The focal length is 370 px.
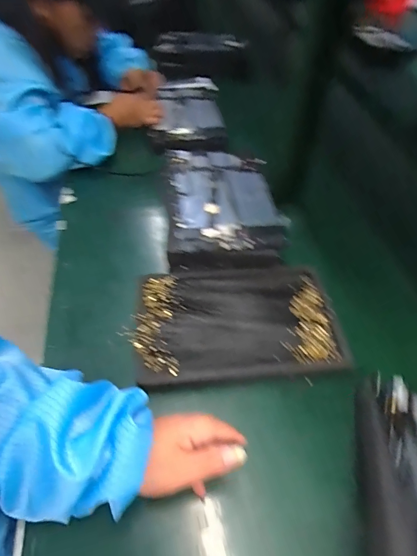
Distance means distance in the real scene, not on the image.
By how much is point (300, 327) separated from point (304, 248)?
20.5 centimetres

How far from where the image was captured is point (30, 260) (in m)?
1.61

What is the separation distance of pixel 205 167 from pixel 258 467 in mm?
445

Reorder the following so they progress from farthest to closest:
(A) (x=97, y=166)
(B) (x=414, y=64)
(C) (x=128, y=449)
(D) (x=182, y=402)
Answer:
(B) (x=414, y=64), (A) (x=97, y=166), (D) (x=182, y=402), (C) (x=128, y=449)

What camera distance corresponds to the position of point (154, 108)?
2.429 ft

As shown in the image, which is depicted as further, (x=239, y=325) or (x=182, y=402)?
(x=239, y=325)

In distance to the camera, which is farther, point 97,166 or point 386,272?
point 97,166

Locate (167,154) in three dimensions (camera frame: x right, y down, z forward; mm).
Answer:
(-71, -212, 629)

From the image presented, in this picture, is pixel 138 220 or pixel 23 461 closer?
pixel 23 461

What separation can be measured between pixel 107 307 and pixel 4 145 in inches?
15.16

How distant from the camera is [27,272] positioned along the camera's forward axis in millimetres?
1656

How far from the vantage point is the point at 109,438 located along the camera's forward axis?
304mm

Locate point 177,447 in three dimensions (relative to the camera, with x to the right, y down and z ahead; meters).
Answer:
(-0.026, 0.144, 0.310)

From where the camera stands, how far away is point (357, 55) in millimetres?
1079

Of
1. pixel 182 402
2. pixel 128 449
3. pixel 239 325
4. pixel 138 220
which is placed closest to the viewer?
pixel 128 449

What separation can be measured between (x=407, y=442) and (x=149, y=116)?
70.5 cm

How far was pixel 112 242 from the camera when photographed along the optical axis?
550 mm

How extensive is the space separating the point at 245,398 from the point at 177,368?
0.270 feet

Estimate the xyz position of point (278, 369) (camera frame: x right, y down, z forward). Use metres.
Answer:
(0.079, 0.103, 0.412)

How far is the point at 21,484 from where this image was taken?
0.987ft

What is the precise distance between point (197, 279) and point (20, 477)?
28.5 centimetres

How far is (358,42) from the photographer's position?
1.04 m

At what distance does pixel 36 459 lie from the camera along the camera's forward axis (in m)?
0.30
